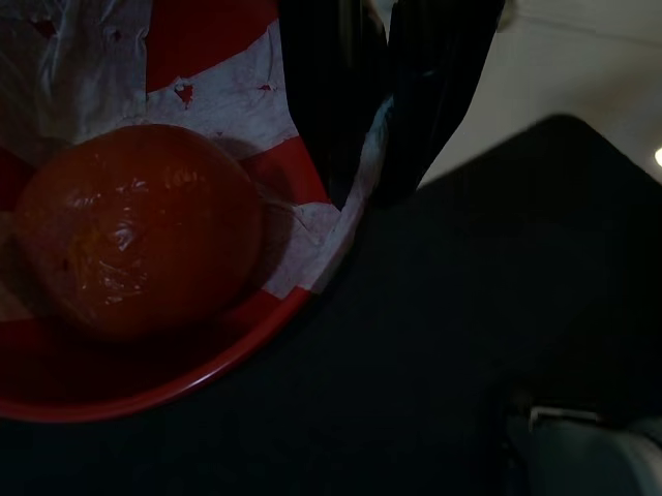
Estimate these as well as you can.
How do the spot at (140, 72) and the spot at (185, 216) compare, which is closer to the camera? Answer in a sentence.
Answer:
The spot at (185, 216) is nearer the lens.
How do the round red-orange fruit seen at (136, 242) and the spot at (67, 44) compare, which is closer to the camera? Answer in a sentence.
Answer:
The round red-orange fruit seen at (136, 242) is nearer the lens.
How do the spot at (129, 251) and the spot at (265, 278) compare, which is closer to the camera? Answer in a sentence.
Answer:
The spot at (129, 251) is nearer the lens.
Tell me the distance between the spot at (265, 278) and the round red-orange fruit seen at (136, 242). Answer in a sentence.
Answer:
It's about 3.5 centimetres.
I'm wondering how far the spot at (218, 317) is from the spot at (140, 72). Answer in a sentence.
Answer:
The distance is about 10.1 centimetres.
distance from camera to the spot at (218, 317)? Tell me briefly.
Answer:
Depth: 11.6 centimetres.
